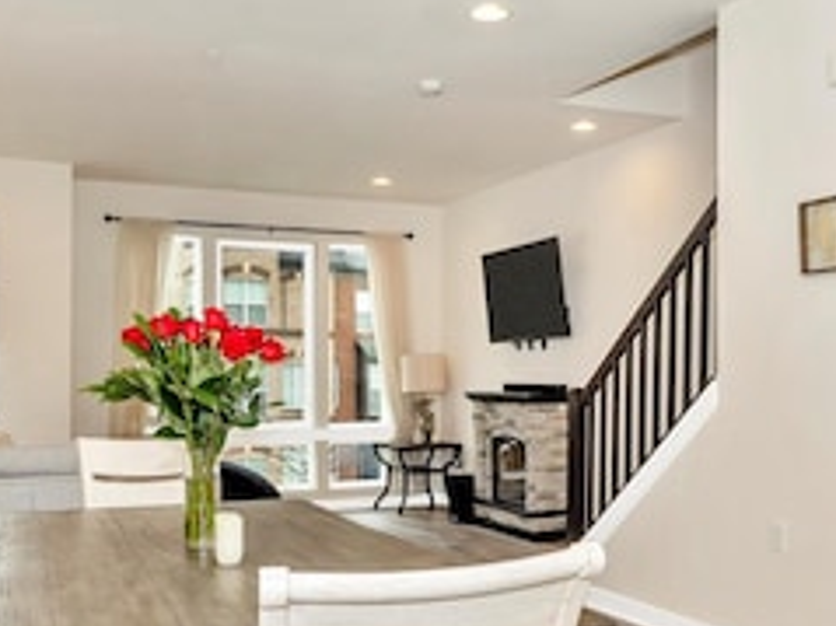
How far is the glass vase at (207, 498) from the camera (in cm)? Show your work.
Edge pixels: (206, 427), (194, 555)
Real size ≈ 29.3 cm
Apparent size = √((206 - 194)² + (555 - 427)²) = 129 px
Focal length ≈ 1050 px
Depth = focal length · real size / apparent size = 1050 · 29.3 / 129 = 238.5 cm
